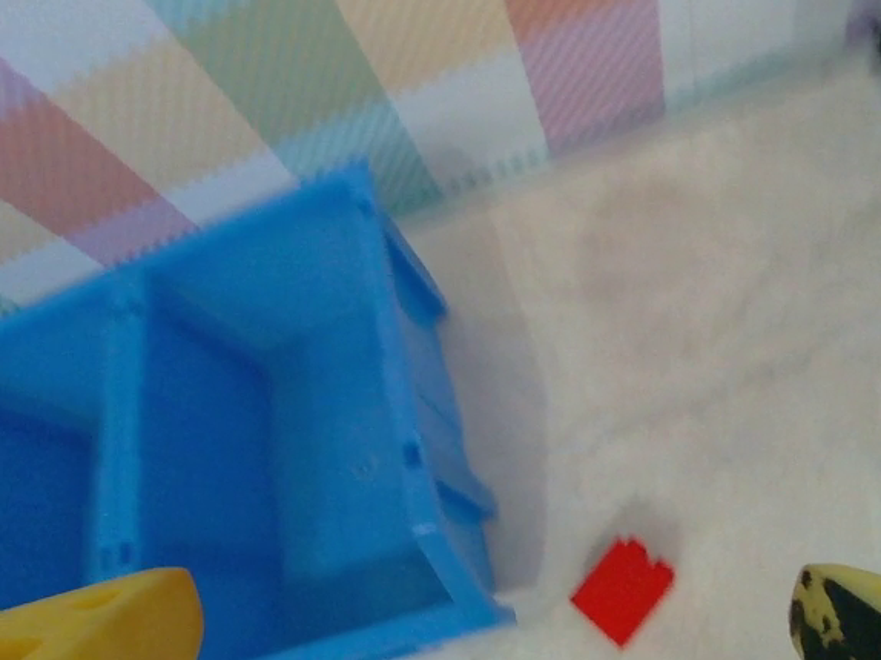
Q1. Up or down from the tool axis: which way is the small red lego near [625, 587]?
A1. down

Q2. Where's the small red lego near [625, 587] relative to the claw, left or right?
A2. right

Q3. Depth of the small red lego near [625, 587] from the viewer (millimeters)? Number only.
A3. 275

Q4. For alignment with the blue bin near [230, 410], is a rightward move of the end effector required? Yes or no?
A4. No.

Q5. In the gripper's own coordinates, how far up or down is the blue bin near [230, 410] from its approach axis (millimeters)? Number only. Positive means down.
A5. 113

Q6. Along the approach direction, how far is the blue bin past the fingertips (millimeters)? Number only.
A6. 253

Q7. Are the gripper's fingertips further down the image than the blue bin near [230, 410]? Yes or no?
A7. Yes.

